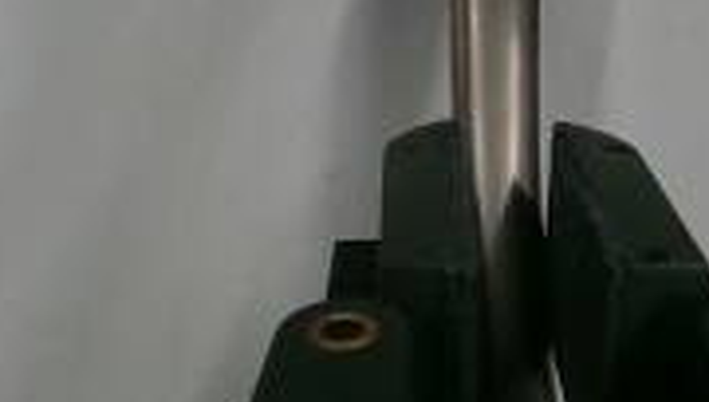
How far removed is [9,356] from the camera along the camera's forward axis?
0.146 m

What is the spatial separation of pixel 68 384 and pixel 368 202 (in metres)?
0.058

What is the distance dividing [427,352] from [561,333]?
0.061 ft

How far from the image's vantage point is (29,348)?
0.147m

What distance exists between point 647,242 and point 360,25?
111 mm

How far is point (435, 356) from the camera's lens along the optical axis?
77 millimetres

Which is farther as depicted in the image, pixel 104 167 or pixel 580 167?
pixel 104 167

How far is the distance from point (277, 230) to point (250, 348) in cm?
2.2

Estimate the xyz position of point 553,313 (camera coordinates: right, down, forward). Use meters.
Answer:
(0.021, 0.012, 0.090)

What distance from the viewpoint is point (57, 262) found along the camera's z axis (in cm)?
15.3

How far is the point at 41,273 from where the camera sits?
0.152 meters

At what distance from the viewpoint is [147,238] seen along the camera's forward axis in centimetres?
15.5

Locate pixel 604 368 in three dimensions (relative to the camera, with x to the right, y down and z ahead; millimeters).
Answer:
(22, 15, 75)

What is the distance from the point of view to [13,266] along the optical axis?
0.153 m

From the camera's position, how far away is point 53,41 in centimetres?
17.4

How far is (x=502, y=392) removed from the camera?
0.090 m

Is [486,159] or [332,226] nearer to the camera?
[486,159]

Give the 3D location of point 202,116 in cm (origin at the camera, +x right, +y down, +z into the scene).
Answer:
(-2.9, -1.6, 16.6)

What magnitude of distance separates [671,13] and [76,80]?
0.123 metres

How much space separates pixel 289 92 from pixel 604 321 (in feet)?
0.346

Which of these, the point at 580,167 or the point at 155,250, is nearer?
the point at 580,167
